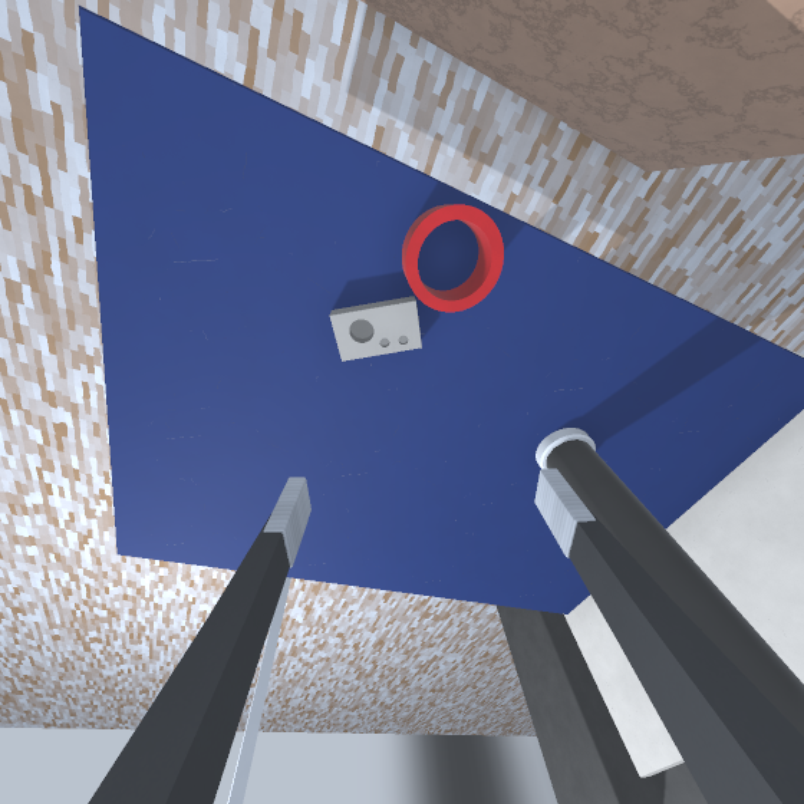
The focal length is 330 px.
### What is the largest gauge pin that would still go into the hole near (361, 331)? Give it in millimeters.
29

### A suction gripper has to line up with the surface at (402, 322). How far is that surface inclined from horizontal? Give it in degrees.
0

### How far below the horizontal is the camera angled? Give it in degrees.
58

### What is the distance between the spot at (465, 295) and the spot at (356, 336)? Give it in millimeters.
140

